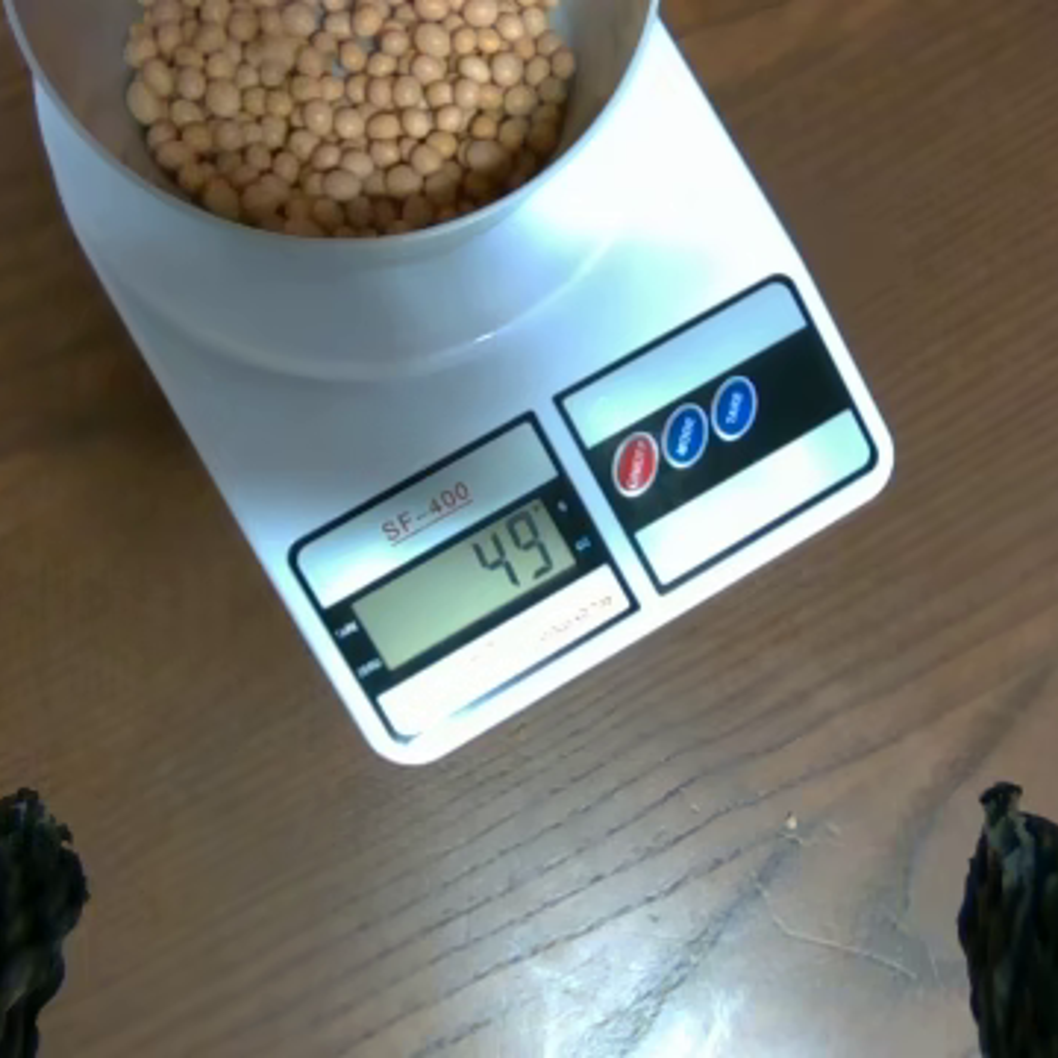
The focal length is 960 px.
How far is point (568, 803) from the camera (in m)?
0.24
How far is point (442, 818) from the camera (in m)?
0.24
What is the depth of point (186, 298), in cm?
19.4
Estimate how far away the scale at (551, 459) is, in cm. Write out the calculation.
Real span ≈ 15.1 cm
Opposite edges: (173, 409), (707, 106)
Span in pixels = √((707 − 173)² + (409 − 106)²) = 614 px
Depth = focal length × real span / span in pixels = 960 × 15.1 / 614 = 23.6 cm
